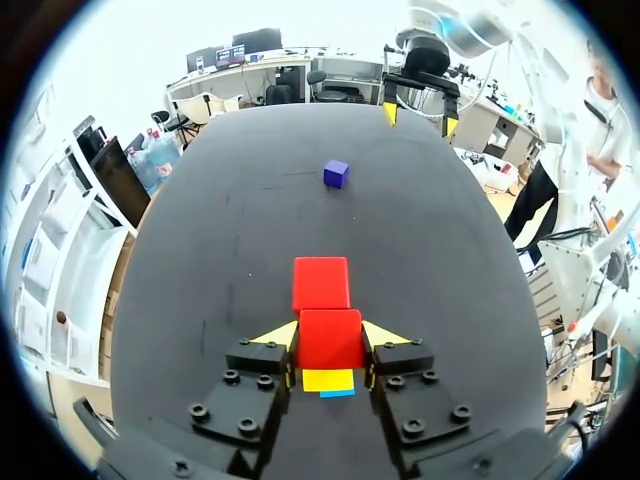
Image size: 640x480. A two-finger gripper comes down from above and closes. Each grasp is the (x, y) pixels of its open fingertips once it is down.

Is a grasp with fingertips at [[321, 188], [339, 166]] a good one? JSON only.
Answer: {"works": true}

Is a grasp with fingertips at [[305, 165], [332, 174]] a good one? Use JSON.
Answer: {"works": false, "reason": "finger_hits_object"}

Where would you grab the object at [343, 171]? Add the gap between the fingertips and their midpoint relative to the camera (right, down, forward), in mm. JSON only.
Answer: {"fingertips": [[321, 173], [351, 183]], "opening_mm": 54, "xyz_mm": [10, -106, 327]}

